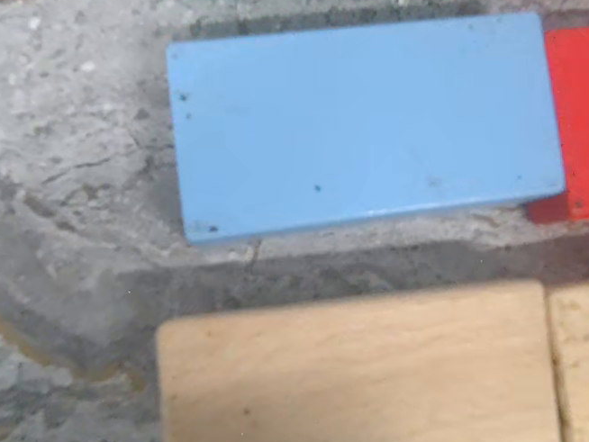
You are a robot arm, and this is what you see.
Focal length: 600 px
Operator: The light blue rectangular block @ (332, 127) length, in inches? Tell me briefly.
Robot: I make the light blue rectangular block @ (332, 127) about 2.3 in.
Operator: Before the grasp: does the light blue rectangular block @ (332, 127) fit within a 1.6 in grip aperture? Answer yes or no.
Robot: yes
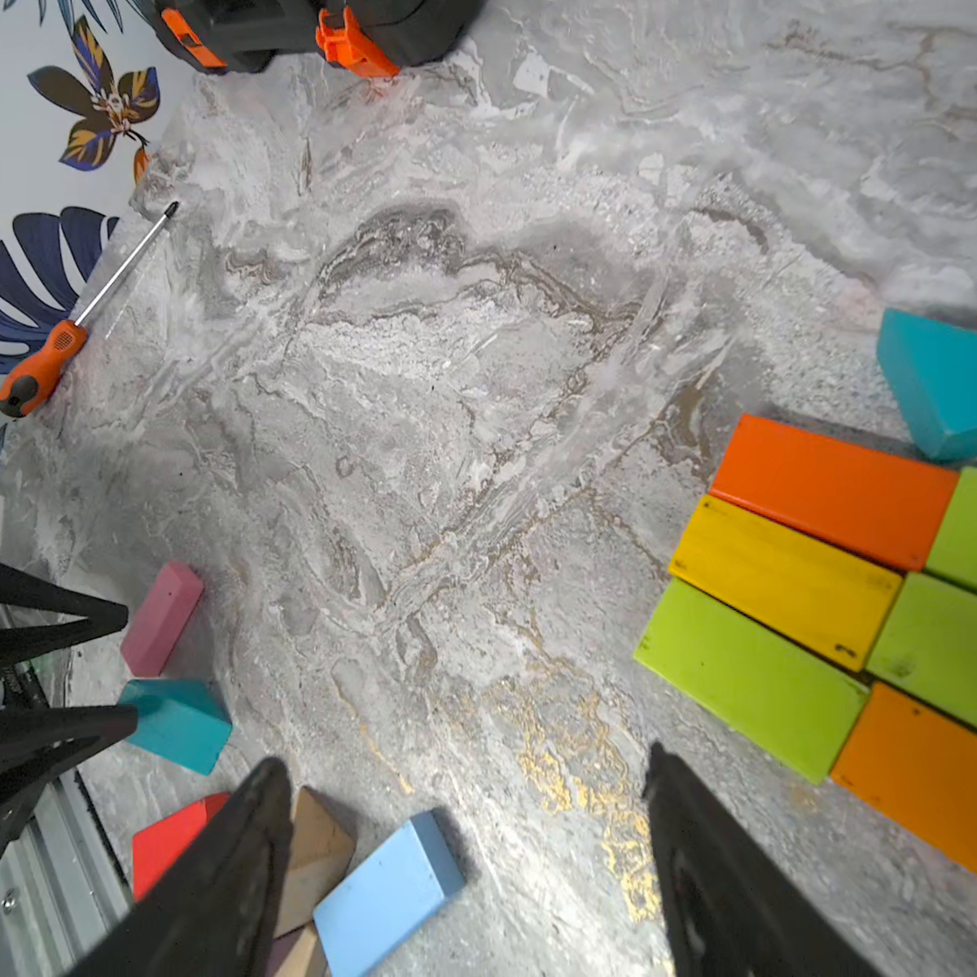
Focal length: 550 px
Operator: The teal block @ (184, 727) length, in inches? Tell me briefly.
Robot: I make the teal block @ (184, 727) about 2.3 in.
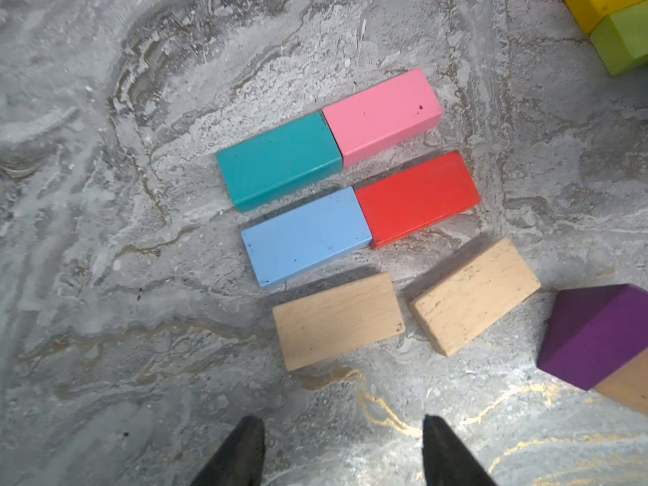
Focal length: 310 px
Operator: The pink block @ (376, 118) length, in inches? Tell me briefly.
Robot: I make the pink block @ (376, 118) about 2.3 in.
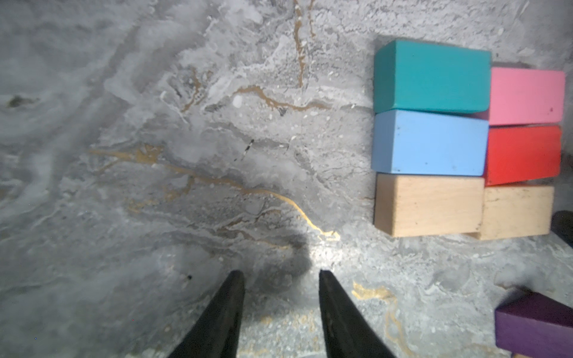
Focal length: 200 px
Operator: The blue block @ (422, 143) length, in inches? Tell me briefly.
Robot: I make the blue block @ (422, 143) about 2.4 in.
